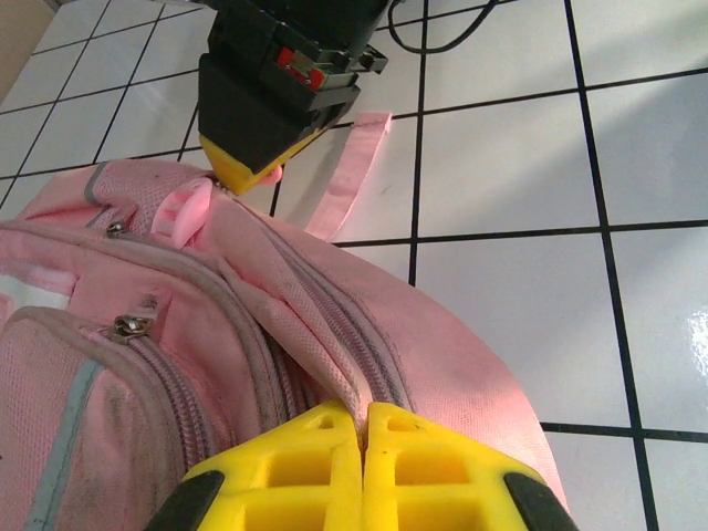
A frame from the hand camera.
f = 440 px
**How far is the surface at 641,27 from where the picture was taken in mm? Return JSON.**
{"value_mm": 275}

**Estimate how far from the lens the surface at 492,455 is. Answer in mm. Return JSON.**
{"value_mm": 70}

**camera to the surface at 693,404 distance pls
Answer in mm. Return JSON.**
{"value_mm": 181}

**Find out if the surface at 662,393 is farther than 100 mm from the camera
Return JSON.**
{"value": true}

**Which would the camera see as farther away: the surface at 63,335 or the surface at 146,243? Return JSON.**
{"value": "surface at 146,243"}

